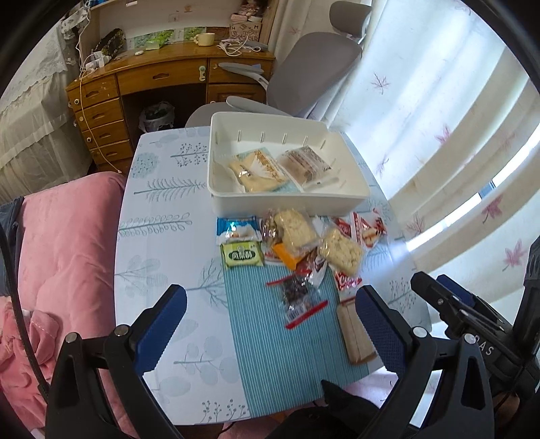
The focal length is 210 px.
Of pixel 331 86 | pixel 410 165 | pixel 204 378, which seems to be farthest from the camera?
pixel 331 86

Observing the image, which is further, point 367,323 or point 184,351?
point 184,351

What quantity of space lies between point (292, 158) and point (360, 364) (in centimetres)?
44.7

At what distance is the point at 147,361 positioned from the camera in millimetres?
61

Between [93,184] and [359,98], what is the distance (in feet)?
2.842

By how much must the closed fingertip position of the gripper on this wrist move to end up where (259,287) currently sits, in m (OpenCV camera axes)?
(-0.016, 0.062, 0.206)

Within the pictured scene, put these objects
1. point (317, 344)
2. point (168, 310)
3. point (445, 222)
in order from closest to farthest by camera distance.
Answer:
1. point (168, 310)
2. point (317, 344)
3. point (445, 222)

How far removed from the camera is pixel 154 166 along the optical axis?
1.342ft

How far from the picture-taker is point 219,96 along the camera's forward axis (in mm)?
948

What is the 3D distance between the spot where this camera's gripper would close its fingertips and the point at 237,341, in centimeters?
21.5

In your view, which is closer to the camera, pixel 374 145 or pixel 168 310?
pixel 168 310

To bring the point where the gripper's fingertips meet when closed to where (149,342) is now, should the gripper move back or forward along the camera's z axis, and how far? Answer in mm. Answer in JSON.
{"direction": "back", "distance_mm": 65}

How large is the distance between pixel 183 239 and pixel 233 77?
0.950m

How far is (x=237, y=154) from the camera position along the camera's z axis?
468 millimetres

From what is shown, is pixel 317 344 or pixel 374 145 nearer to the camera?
pixel 317 344

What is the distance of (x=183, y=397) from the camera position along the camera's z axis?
0.725 feet

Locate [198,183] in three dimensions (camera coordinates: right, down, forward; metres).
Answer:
(-0.146, -0.094, 0.410)

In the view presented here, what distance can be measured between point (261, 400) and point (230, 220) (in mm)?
319

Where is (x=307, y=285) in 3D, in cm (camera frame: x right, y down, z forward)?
(6.7, 9.8, 34.8)

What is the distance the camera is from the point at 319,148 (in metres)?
0.541

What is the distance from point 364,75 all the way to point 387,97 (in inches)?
3.54

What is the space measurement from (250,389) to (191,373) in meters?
0.095

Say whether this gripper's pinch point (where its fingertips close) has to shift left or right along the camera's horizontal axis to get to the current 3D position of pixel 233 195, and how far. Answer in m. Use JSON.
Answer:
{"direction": "left", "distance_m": 0.054}

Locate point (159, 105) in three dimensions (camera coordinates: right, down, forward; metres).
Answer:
(-0.797, -0.897, 1.159)

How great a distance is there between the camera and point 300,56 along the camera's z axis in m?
0.644

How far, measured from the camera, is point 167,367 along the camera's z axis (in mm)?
241

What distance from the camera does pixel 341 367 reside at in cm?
29.1
